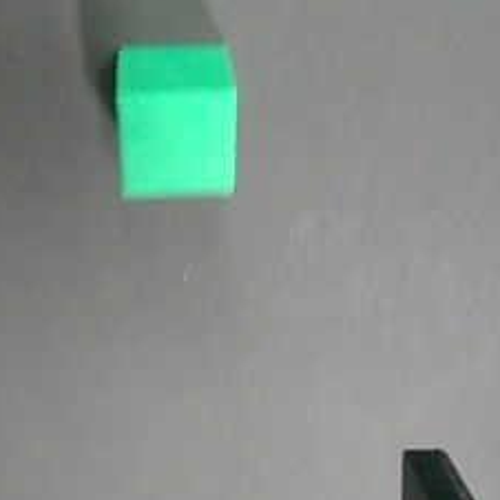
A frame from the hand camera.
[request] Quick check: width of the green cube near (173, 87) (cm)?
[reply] Just about 3.6 centimetres.
